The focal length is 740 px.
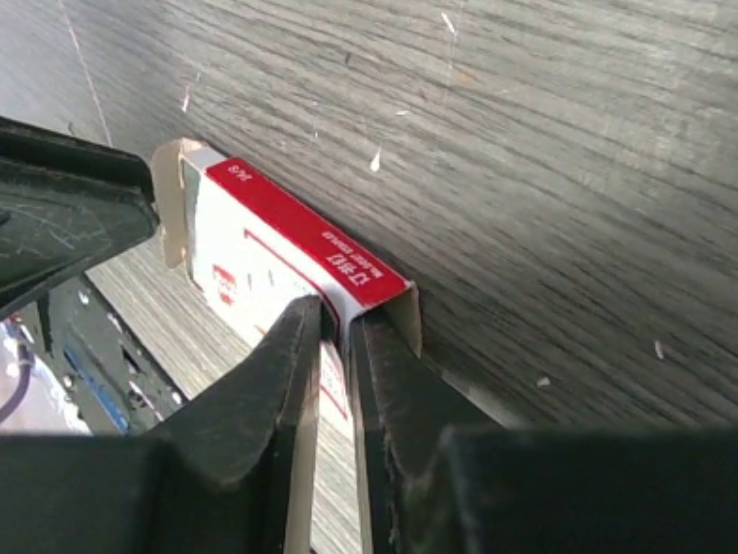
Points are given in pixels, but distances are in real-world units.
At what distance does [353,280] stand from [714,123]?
0.07 metres

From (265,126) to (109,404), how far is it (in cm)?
23.1

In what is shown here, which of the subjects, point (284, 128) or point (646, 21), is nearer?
point (646, 21)

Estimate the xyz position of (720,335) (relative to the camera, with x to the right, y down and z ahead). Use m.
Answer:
(0.044, 0.007, 0.094)

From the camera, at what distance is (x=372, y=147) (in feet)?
0.45

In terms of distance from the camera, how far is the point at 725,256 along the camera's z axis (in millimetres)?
90

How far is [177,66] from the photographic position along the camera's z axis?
19.1cm

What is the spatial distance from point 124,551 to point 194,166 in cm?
15.3

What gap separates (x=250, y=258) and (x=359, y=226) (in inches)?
1.22

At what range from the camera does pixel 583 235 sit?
10.6cm

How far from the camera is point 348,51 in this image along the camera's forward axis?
0.439 feet

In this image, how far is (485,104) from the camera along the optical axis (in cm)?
11.2

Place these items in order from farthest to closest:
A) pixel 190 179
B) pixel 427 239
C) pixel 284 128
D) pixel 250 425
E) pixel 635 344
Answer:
pixel 190 179 → pixel 284 128 → pixel 427 239 → pixel 635 344 → pixel 250 425

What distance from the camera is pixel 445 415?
0.09 m

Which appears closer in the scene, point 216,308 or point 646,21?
point 646,21

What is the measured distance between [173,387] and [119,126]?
3.89 inches

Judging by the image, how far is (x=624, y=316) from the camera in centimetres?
10.5

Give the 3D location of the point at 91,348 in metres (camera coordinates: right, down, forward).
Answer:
(-0.134, 0.034, 0.354)

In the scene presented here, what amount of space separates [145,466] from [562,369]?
0.09 metres

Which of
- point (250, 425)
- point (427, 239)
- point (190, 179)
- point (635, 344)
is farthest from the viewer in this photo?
point (190, 179)

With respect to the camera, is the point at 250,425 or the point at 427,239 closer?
the point at 250,425

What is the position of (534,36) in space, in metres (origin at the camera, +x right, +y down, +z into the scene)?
(0.023, -0.033, 0.101)

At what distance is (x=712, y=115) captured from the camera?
0.09 m
